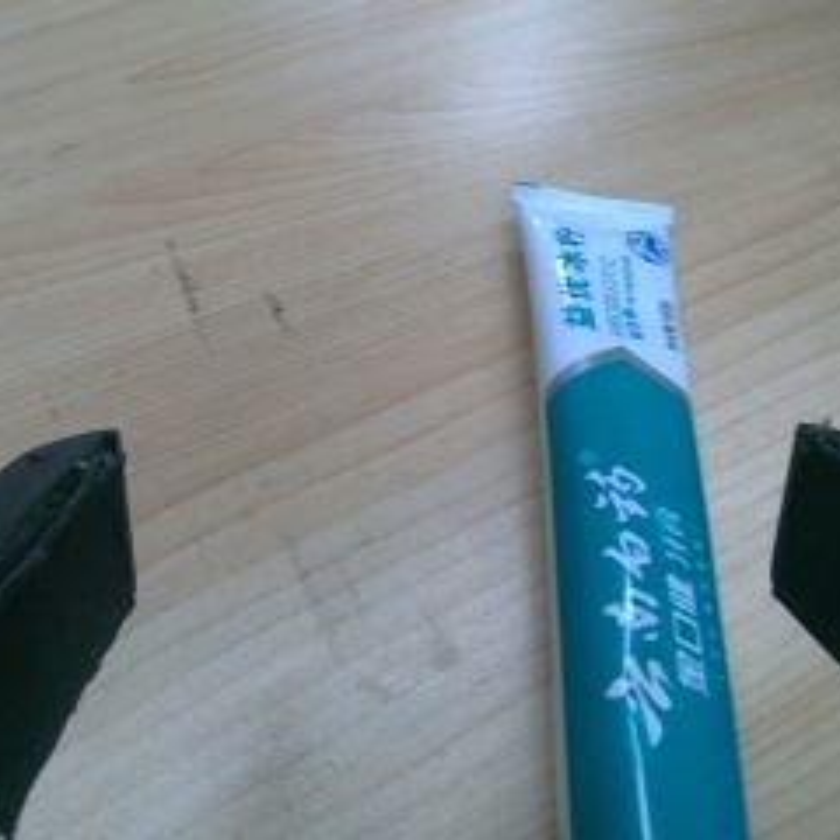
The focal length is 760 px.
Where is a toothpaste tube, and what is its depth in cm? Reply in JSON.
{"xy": [649, 754], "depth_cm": 12.6}
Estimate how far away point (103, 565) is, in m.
0.087
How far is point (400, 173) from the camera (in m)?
0.236
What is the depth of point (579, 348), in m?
0.176
